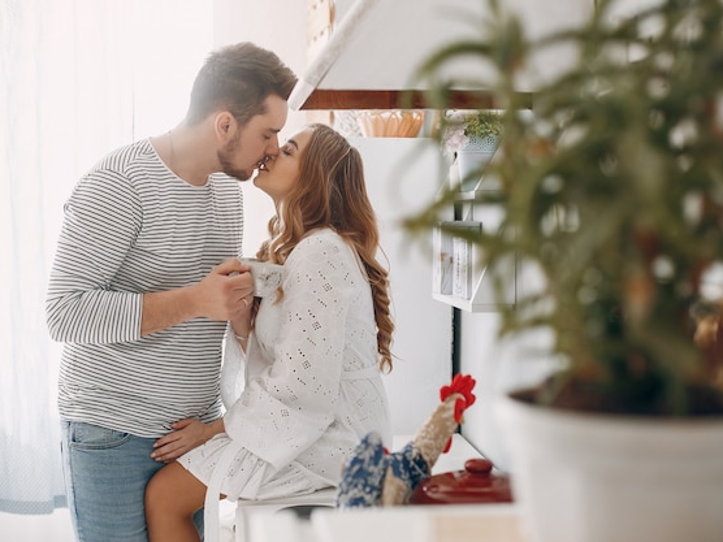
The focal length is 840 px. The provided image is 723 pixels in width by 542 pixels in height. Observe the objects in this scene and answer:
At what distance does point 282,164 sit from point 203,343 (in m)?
0.46

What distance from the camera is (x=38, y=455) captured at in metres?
3.11

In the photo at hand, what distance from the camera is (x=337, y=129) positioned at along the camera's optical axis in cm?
277

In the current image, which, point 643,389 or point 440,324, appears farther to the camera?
point 440,324

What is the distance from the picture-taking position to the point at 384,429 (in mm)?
1909

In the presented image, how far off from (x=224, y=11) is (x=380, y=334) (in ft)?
6.05

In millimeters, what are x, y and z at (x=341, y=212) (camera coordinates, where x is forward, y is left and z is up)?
(1955, 47, 136)

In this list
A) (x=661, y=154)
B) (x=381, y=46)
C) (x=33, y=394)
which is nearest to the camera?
(x=661, y=154)

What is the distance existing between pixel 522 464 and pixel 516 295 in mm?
1569

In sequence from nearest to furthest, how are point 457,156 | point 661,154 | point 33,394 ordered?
1. point 661,154
2. point 457,156
3. point 33,394

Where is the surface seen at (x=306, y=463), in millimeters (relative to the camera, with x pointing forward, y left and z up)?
(1759, 116, -403)

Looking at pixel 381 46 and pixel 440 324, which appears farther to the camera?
pixel 440 324

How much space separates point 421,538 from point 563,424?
151 mm

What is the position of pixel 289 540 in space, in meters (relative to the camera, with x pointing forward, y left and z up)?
(0.54, 0.05, -0.17)

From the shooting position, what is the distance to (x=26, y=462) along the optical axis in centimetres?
311

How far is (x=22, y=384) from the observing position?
3.11m

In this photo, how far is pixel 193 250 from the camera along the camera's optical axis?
6.24ft

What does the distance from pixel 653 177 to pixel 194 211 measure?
1.64m

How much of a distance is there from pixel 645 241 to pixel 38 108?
306 cm

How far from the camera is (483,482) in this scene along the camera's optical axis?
769mm

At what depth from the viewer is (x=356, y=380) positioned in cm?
185

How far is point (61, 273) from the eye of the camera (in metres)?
1.80

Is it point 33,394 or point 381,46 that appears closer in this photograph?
point 381,46
